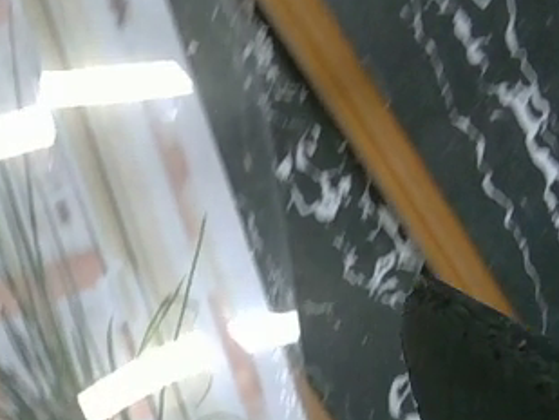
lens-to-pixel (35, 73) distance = 336 mm
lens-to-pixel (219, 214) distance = 372 mm
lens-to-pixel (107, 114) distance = 350 mm
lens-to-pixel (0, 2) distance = 329 mm
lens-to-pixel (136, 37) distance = 354 mm
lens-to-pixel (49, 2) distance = 337 mm
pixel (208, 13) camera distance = 372 mm
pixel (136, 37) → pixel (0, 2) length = 63 mm
